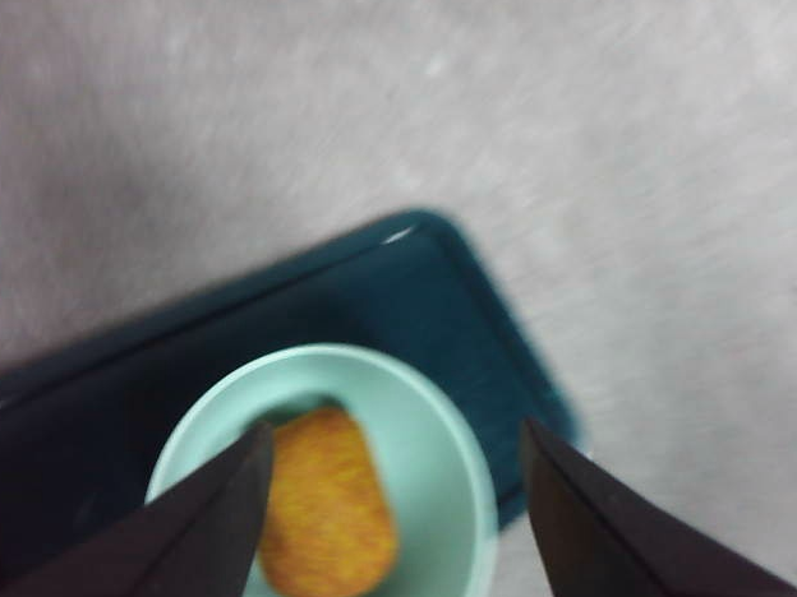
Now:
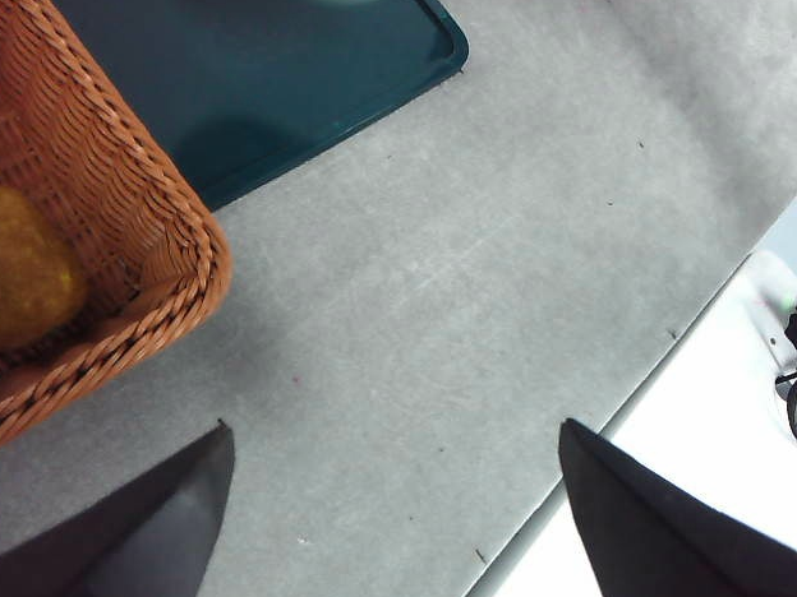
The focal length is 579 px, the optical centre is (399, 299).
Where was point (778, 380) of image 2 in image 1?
out of view
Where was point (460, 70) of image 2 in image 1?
hidden
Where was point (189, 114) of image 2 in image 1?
out of view
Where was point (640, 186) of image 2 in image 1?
out of view
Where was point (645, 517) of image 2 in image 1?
on the gripper
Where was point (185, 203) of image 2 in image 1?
out of view
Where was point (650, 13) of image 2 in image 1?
out of view
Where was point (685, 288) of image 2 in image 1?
out of view
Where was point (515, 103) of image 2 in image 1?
hidden
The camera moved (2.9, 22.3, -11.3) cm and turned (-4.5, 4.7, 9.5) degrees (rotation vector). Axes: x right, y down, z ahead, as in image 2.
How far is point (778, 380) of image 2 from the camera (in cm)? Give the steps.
In image 1: out of view, so can't triangulate
Depth ≈ 44.9 cm
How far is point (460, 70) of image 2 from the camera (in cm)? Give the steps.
In image 1: hidden, so can't triangulate
Depth ≈ 43.0 cm
